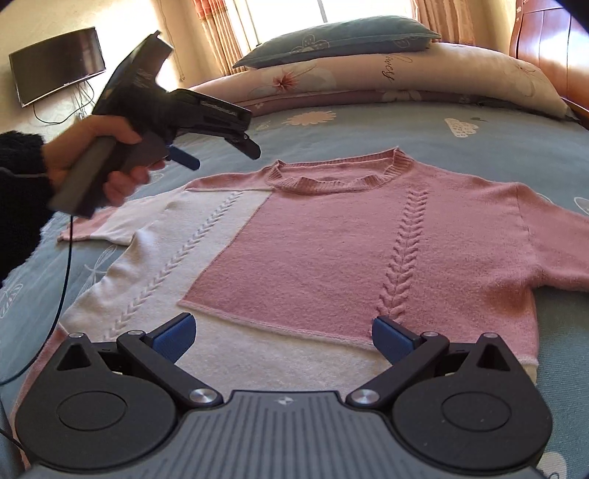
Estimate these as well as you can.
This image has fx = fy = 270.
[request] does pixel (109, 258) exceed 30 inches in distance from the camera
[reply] No.
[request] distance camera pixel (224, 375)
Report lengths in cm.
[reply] 16.6
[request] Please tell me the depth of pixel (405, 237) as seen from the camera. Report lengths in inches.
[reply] 8.7
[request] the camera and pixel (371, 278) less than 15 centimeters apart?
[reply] No.
